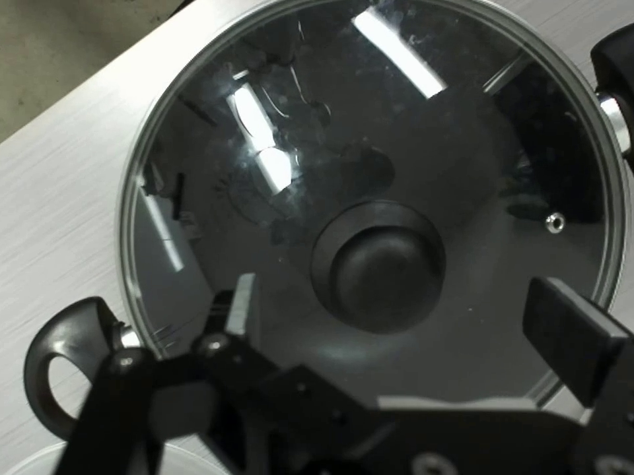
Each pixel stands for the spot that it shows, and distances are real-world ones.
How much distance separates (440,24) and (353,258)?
0.380ft

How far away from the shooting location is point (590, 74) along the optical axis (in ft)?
1.092

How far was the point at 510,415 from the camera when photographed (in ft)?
0.316

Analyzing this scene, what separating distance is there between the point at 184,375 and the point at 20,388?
1.140ft

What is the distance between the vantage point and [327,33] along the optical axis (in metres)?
0.221

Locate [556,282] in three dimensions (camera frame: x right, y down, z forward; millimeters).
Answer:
(74, 14, 153)

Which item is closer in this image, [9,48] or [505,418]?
[505,418]

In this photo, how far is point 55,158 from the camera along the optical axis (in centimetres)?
33.7

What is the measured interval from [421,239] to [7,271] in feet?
1.050

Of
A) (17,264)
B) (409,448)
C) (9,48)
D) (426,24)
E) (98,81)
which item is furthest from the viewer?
(9,48)

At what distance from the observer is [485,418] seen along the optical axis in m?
0.095

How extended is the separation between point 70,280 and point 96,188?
7.4 cm

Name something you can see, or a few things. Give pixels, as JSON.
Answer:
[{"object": "glass lid", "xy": [457, 151]}]

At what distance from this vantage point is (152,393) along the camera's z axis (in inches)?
3.78

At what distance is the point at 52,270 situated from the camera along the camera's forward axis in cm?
35.5

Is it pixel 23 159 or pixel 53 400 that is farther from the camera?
pixel 23 159

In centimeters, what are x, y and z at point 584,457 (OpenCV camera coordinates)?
(4.1, 3.4, 7.6)

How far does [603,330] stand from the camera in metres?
0.129
